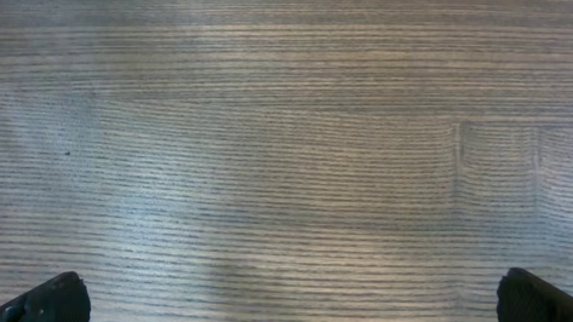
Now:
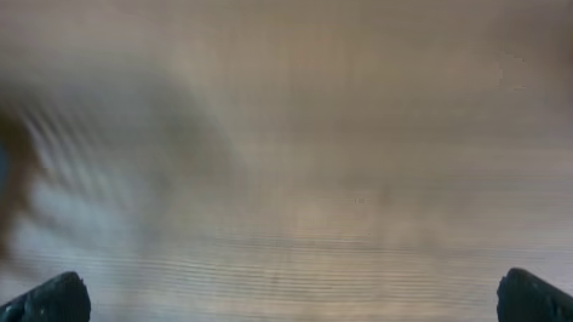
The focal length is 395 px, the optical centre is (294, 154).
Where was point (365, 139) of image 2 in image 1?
[440, 18]
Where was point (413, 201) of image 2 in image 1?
[523, 132]
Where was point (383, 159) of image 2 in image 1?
[472, 54]
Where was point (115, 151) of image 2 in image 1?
out of view
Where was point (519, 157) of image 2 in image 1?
out of view
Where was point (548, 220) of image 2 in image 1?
out of view
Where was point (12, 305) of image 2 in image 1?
on the gripper
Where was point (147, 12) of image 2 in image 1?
out of view
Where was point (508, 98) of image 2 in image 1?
out of view
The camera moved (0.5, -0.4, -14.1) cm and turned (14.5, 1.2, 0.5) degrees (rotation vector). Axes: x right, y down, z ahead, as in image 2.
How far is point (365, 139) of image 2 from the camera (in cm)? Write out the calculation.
Same point in image 1: (440, 18)
Lens distortion: small
Corrected for the turn = (440, 18) rotated by (-14.5, -1.2, -0.5) degrees = (423, 122)
Shift in x = 423 - 365 = 58 px
Pixels from centre = 423 - 294 = 129 px
Depth = (focal length × move right - pixels from centre × move ahead) / shift = (395 × 0.5 - 129 × (-14.1)) / 58 = (197.5 - (-1818.9)) / 58 = 2016.4 / 58 = 34.8 cm
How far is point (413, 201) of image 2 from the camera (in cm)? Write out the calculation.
Same point in image 1: (523, 132)
Lens distortion: small
Corrected for the turn = (523, 132) rotated by (-14.5, -1.2, -0.5) degrees = (516, 231)
Shift in x = 516 - 413 = 103 px
Pixels from centre = 516 - 294 = 222 px
Depth = (focal length × move right - pixels from centre × move ahead) / shift = (395 × 0.5 - 222 × (-14.1)) / 103 = (197.5 - (-3130.2)) / 103 = 3327.7 / 103 = 32.3 cm
